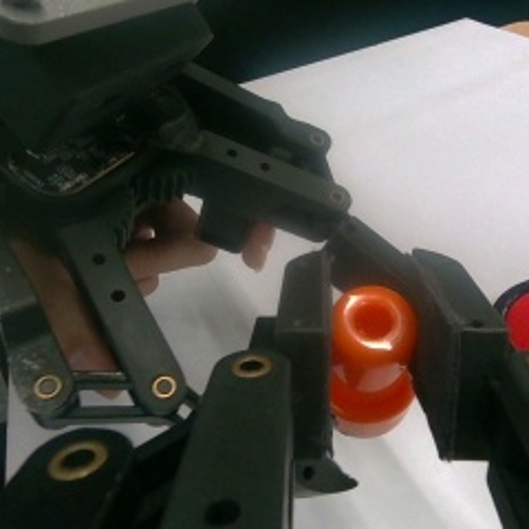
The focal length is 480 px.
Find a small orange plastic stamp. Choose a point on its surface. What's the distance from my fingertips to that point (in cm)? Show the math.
Where the fingertips would meet: at (365, 300), depth ≈ 11.2 cm
Small orange plastic stamp: at (375, 325), depth ≈ 9.3 cm
Ahead = object depth - fingertip depth = 9.3 - 11.2 = -1.9 cm
Right of the fingertips ≈ 0.1 cm
Down from the fingertips ≈ 0.3 cm
Total distance = √(ahead² + right² + down²) = √((-1.9)² + 0.1² + 0.3²) = 1.9 cm
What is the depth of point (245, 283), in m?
0.26
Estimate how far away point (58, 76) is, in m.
0.08
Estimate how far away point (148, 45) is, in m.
0.09
